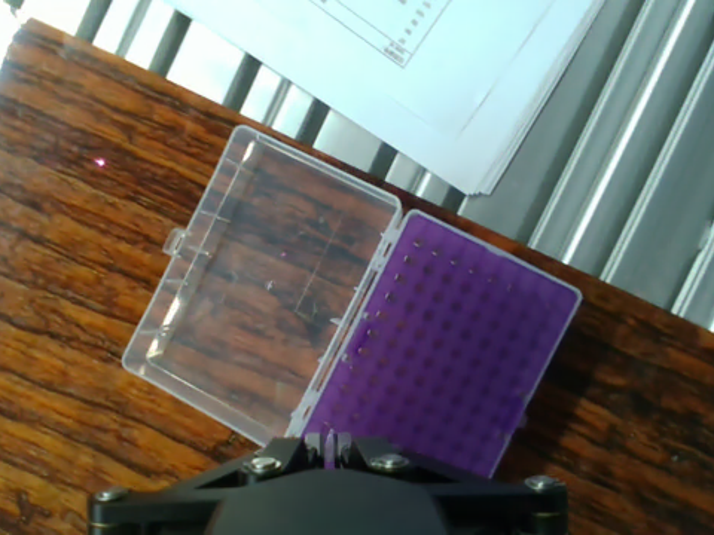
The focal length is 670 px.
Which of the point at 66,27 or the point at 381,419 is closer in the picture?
the point at 381,419

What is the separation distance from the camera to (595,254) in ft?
1.111

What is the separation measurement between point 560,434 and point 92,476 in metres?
0.233

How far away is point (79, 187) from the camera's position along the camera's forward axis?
1.081 feet

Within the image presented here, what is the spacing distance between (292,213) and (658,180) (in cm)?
18.3

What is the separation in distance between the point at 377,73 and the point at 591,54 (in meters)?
0.107

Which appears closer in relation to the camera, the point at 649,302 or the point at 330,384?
the point at 330,384

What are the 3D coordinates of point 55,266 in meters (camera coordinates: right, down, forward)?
(-0.149, 0.000, 0.330)

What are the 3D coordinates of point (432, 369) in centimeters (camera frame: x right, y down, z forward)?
(3.2, 4.4, 29.1)

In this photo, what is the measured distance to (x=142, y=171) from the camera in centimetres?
33.0

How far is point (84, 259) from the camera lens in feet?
1.084

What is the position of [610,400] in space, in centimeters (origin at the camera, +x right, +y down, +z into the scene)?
(12.5, 6.6, 33.7)

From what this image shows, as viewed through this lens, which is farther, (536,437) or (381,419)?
(536,437)

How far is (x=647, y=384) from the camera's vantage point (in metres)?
0.337

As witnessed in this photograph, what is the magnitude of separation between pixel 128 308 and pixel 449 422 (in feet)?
0.543

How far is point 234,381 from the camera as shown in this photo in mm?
332

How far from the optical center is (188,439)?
0.334m

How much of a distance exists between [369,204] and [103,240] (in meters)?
0.133

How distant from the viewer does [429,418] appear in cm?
29.1

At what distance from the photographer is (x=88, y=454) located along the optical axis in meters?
0.333

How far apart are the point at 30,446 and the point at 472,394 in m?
0.219
